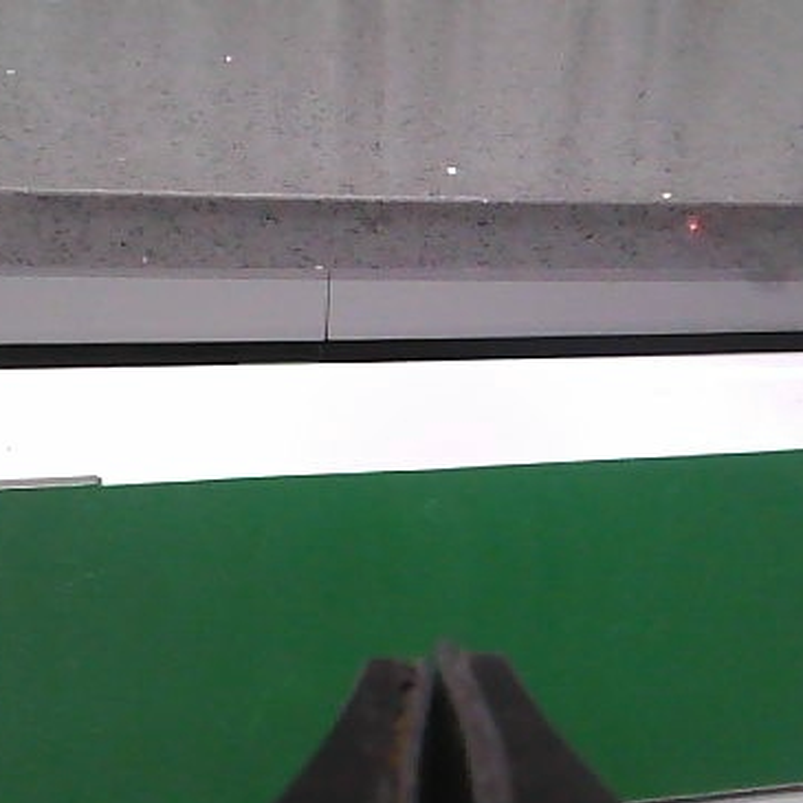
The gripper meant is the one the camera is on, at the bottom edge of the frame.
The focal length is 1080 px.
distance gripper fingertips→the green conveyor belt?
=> 23.0 cm
